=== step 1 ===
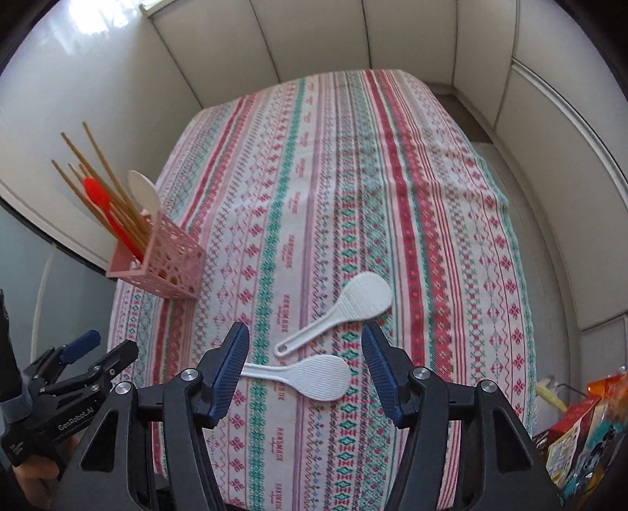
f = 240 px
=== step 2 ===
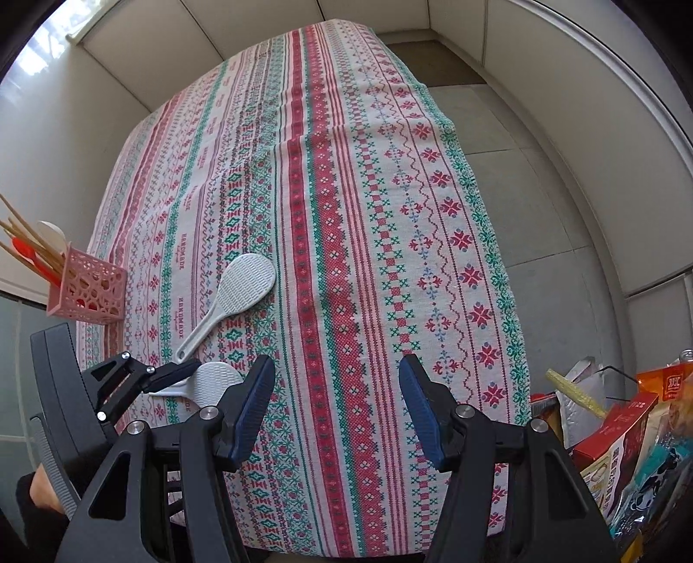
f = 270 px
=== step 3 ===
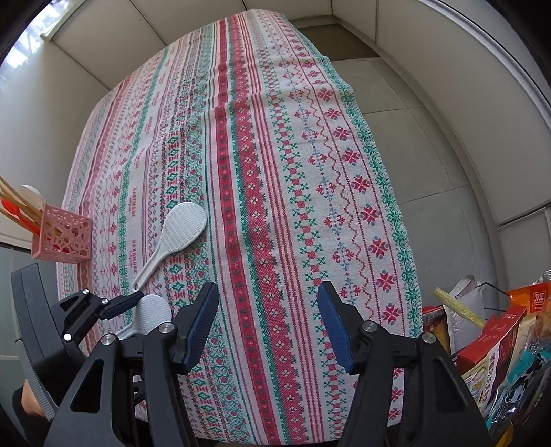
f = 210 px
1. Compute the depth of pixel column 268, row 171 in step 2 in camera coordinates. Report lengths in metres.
0.243 m
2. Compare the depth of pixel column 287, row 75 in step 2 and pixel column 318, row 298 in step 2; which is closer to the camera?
Pixel column 318, row 298 in step 2
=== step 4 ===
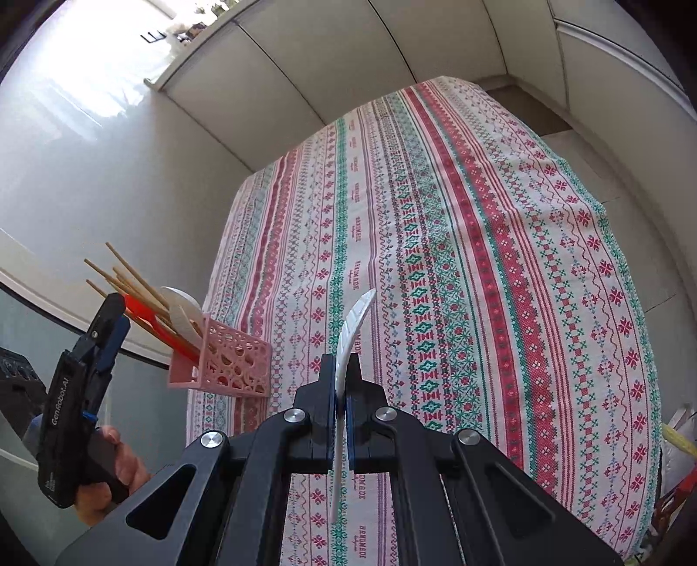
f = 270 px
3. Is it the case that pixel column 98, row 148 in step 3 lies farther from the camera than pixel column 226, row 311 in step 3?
Yes
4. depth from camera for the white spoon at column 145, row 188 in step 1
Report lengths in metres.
0.192 m
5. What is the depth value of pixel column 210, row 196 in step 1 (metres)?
0.360 m
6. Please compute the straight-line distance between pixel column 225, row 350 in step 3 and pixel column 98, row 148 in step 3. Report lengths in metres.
0.457 m
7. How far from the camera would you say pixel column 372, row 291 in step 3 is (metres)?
0.155 m
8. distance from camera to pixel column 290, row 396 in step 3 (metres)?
0.152 m
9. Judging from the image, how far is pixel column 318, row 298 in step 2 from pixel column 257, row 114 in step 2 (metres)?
0.270 m
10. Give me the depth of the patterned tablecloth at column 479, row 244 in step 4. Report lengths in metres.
0.236 m
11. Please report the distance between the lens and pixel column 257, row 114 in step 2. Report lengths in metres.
0.283 m
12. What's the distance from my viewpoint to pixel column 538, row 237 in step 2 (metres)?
0.459 m
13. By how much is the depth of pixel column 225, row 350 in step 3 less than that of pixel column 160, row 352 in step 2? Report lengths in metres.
0.054 m
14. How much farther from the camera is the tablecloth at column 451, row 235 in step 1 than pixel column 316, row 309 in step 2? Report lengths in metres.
0.045 m
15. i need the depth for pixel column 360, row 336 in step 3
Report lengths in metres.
0.072 m
